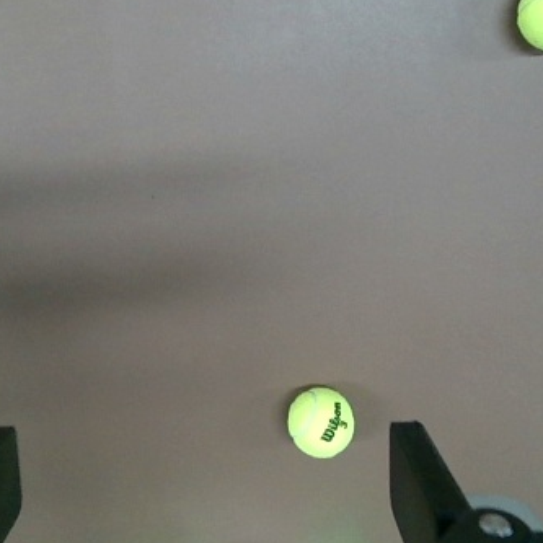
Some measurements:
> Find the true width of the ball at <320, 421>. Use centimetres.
7.0
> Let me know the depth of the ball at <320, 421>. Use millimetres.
631
